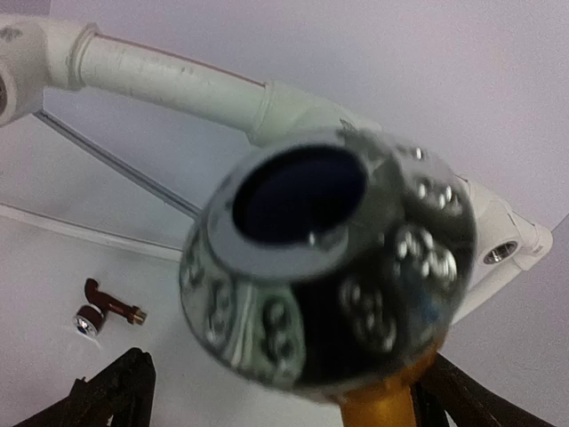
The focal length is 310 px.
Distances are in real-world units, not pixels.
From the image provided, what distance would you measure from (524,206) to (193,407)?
2.047 ft

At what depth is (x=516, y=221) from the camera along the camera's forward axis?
0.169 metres

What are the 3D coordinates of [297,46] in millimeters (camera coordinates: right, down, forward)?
(28, -253, 415)

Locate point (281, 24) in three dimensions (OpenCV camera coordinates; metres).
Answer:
(0.004, -0.286, 0.402)

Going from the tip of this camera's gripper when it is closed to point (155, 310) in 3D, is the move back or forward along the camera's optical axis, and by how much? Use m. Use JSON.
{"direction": "forward", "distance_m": 0.338}

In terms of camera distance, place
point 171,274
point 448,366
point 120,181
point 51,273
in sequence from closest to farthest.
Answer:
point 448,366 < point 51,273 < point 171,274 < point 120,181

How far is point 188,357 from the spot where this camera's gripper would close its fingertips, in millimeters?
373

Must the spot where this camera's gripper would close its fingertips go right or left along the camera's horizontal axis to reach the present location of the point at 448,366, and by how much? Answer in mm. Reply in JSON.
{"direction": "right", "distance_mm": 48}

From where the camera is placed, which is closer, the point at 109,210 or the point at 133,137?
the point at 109,210

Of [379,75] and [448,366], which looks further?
[379,75]

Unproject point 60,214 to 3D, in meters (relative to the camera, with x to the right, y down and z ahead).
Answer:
(-0.398, 0.001, 0.462)

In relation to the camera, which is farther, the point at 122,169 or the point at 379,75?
the point at 122,169

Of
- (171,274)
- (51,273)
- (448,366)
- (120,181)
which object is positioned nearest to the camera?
(448,366)

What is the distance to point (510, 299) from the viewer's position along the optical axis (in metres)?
0.457

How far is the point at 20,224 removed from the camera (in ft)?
1.325

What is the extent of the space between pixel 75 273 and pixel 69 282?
1.8 centimetres

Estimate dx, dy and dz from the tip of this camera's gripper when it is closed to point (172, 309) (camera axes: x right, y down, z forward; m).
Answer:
(-0.169, 0.097, 0.353)

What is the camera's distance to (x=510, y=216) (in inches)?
6.70

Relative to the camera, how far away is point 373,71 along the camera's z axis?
402mm

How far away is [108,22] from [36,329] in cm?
56.7

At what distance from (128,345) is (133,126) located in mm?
440

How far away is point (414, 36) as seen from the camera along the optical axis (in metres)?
0.354

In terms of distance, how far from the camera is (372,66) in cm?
39.9

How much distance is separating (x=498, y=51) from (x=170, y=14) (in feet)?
1.738

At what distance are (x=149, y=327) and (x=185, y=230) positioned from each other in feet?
0.709

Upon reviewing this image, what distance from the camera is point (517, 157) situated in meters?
0.388

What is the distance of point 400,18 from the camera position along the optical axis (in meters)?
0.347
